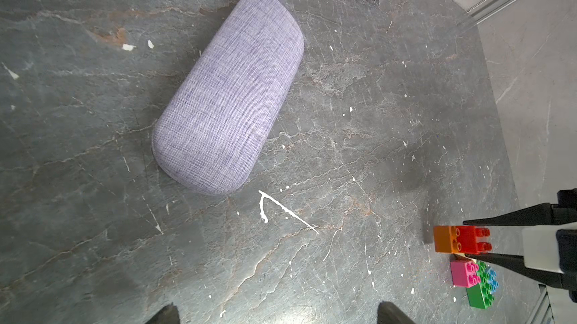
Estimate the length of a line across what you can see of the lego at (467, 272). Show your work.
Real size ≈ 3.6 cm
Opposite edges: (452, 275), (477, 271)
Size in pixels = √((477 − 452)² + (275 − 271)²) = 25 px
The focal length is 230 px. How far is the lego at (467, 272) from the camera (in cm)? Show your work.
Distance from the camera = focal length × real size ÷ size in pixels = 230 × 3.6 ÷ 25 = 33.1 cm
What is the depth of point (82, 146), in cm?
12.6
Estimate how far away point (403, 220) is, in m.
0.285
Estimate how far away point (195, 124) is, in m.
0.126
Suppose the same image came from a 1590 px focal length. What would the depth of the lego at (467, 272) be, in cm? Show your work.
Distance from the camera = focal length × real size ÷ size in pixels = 1590 × 3.6 ÷ 25 = 229.0 cm
